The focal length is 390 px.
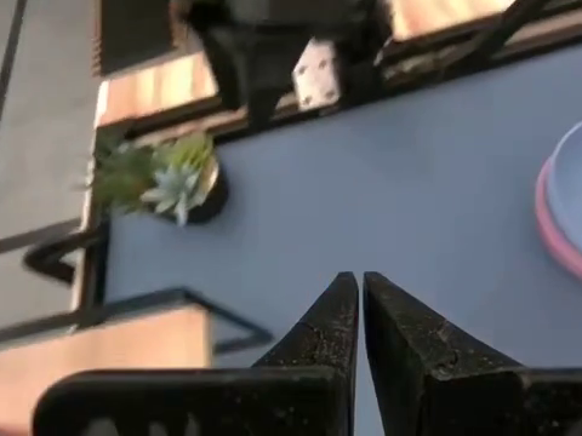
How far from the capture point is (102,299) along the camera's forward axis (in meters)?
0.471

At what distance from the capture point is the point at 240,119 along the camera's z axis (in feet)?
1.726

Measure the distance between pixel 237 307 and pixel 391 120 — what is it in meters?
0.290

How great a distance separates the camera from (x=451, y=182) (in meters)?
0.427

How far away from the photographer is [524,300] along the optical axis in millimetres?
356

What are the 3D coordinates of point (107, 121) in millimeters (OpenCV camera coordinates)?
(-249, -131, 554)

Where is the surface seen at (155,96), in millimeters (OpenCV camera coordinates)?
(-183, -166, 552)

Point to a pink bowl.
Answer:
(561, 244)

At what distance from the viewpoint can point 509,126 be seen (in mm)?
436

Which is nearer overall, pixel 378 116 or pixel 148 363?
pixel 148 363

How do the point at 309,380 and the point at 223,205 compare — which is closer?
the point at 309,380

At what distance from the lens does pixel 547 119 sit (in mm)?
427

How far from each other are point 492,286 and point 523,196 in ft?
0.348

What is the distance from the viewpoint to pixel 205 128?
526 mm

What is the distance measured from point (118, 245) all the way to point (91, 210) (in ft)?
0.193

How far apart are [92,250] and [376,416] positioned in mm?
373

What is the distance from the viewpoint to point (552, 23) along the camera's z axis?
0.463 meters

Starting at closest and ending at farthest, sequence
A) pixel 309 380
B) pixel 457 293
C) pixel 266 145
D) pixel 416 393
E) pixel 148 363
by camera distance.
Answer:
1. pixel 309 380
2. pixel 416 393
3. pixel 148 363
4. pixel 457 293
5. pixel 266 145
